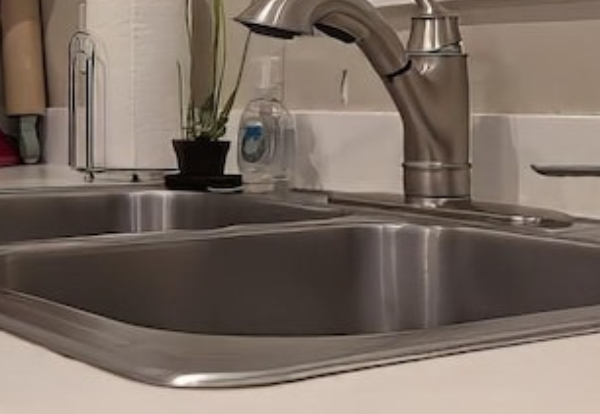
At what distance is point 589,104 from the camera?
1.21 m

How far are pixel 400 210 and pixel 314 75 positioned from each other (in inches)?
15.0

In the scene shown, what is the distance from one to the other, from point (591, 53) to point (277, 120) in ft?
1.39

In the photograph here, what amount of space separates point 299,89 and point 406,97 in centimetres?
35

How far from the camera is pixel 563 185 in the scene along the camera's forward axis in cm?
122

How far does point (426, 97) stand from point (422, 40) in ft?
0.18

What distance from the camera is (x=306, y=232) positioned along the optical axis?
3.67 ft

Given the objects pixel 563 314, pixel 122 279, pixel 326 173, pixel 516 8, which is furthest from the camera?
pixel 326 173

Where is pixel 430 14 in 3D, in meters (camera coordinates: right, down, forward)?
(0.12, -0.18, 1.25)

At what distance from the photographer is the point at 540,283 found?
1.04m

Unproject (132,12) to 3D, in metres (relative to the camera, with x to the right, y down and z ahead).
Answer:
(-0.21, -0.25, 1.67)

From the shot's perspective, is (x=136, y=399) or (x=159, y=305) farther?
(x=159, y=305)

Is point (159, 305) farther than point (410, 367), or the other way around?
point (159, 305)

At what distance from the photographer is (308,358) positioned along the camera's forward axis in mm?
566

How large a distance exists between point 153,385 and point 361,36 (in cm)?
75

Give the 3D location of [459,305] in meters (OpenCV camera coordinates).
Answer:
(0.13, 0.08, 1.10)

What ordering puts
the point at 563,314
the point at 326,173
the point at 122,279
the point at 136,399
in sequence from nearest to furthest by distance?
the point at 136,399 → the point at 563,314 → the point at 122,279 → the point at 326,173

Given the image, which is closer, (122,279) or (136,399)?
(136,399)

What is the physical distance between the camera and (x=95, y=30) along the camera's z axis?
1.71m

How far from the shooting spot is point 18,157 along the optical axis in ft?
7.08

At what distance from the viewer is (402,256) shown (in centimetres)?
115

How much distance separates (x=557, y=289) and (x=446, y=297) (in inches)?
4.6

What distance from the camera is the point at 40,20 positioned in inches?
85.9
